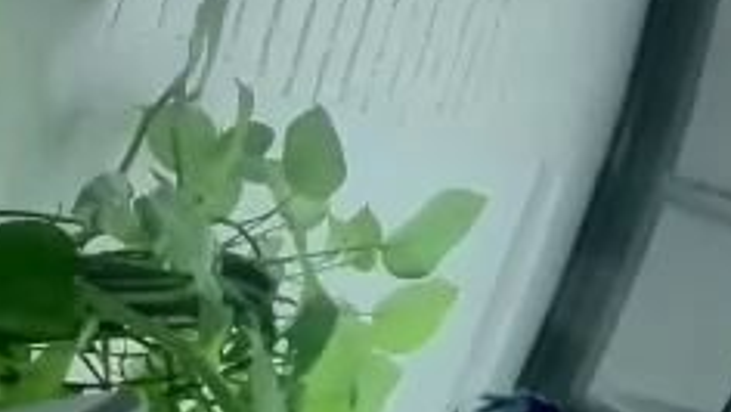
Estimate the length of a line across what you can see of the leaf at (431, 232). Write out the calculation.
True size ≈ 14.9 cm
Edges: (391, 273), (472, 192)
Size in pixels = √((472 - 391)² + (273 - 192)²) = 115 px
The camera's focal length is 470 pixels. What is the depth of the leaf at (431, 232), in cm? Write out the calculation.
Depth = focal length × true size / size in pixels = 470 × 14.9 / 115 = 60.9 cm
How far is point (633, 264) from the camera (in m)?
1.851
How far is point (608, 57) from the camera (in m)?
1.857
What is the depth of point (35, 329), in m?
0.244
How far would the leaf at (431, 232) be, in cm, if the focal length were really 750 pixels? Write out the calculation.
Depth = focal length × true size / size in pixels = 750 × 14.9 / 115 = 97.2 cm
